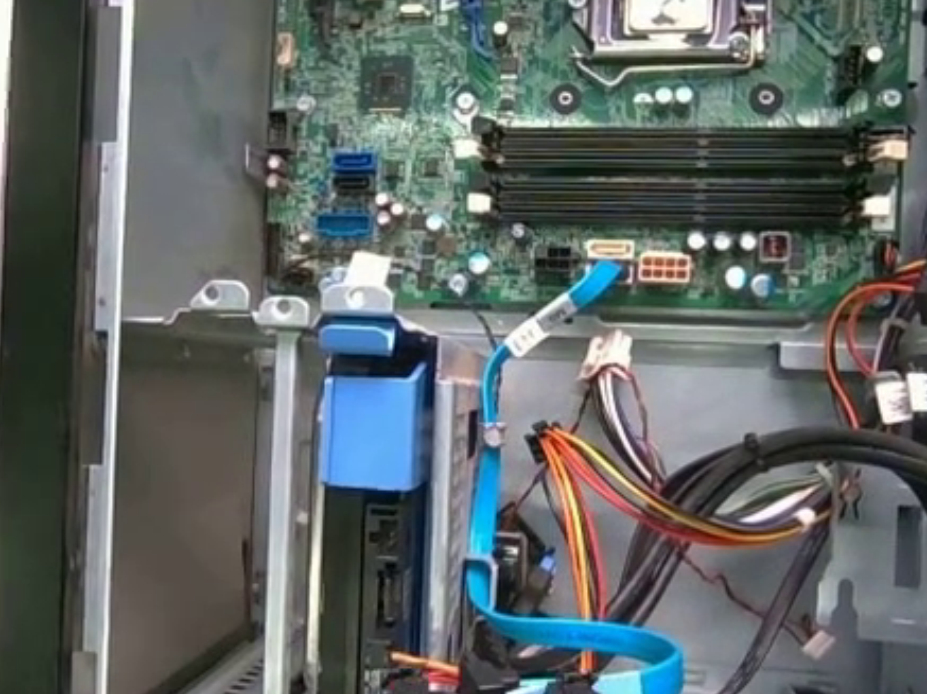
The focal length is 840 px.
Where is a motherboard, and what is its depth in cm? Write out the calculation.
Pixel: (544, 73)
Edge pixels: (274, 81), (908, 94)
Apparent size = √((908 - 274)² + (94 - 81)²) = 634 px
Actual size ≈ 25.0 cm
Distance = focal length × actual size / apparent size = 840 × 25.0 / 634 = 33.1 cm
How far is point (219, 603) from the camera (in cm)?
32.3
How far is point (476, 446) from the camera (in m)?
0.281
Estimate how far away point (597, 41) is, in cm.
32.8
